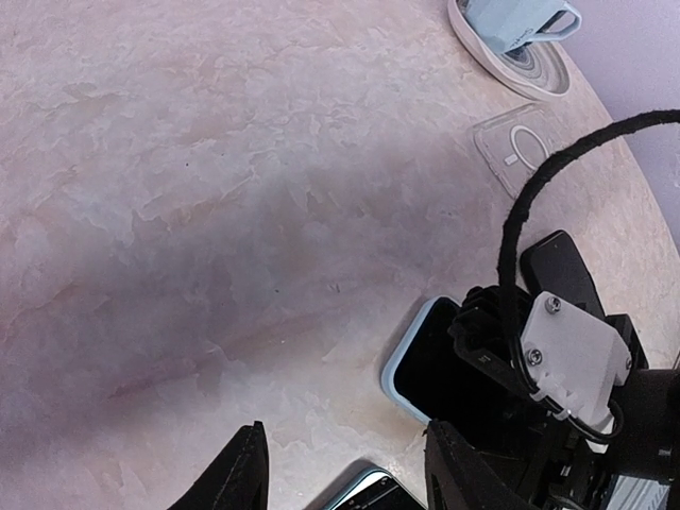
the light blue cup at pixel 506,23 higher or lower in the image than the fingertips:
Higher
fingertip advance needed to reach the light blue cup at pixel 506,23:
31.1 cm
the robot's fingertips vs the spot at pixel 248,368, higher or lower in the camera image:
Lower
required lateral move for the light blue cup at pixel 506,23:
Right
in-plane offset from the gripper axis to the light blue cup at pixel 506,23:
Right 16.7 cm; up 16.4 cm
